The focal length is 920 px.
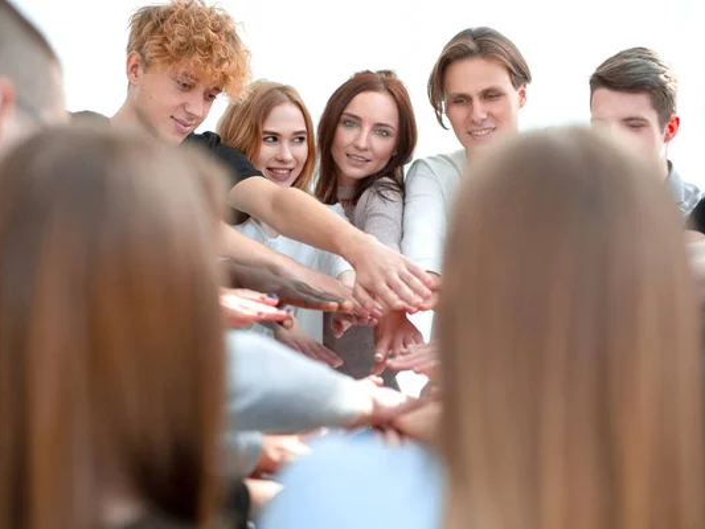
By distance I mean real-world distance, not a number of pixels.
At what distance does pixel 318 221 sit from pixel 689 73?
235cm

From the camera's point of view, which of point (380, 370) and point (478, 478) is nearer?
point (478, 478)

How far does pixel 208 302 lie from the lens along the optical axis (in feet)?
2.11

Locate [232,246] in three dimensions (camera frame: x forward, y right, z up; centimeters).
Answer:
(194, -25, 4)

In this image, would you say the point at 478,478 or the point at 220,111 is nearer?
the point at 478,478

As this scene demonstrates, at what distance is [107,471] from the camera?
0.61 metres

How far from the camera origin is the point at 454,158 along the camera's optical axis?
2.42 metres

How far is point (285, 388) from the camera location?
2.85ft

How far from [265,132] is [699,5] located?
81.9 inches

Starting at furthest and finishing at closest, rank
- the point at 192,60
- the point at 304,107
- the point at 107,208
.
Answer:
the point at 304,107 > the point at 192,60 > the point at 107,208

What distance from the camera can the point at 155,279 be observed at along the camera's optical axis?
0.61m

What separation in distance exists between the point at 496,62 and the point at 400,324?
88 cm

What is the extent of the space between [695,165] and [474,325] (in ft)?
10.7

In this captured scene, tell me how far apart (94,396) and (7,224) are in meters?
0.13

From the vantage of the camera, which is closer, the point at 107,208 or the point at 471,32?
the point at 107,208

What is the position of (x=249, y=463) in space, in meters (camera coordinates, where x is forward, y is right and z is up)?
(1.06, -0.12, -0.23)

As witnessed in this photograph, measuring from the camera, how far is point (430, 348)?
1.49 m

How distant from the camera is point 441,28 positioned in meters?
3.69

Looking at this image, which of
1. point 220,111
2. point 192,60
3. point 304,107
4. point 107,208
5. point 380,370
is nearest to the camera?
point 107,208

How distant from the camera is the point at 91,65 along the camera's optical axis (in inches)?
136

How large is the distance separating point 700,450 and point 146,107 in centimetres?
183

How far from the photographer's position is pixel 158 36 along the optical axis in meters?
2.20

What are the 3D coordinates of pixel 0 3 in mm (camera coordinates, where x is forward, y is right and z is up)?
(1010, -386, 287)
